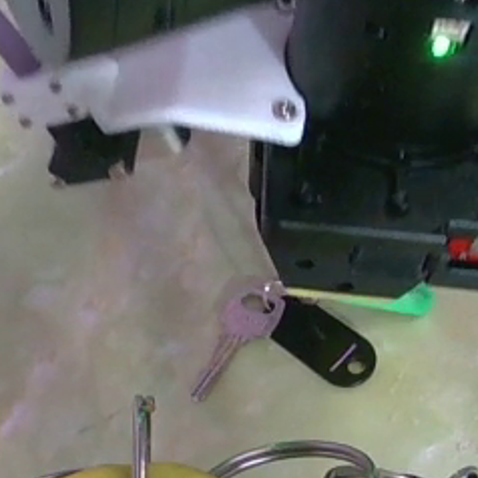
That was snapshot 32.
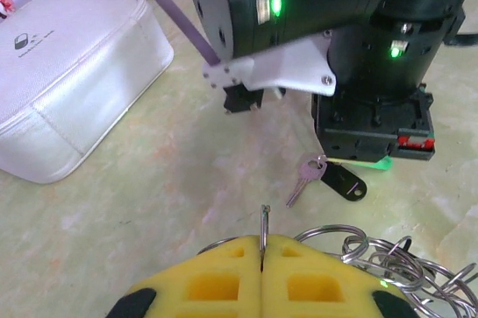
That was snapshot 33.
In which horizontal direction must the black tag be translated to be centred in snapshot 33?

left

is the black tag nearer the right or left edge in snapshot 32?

right

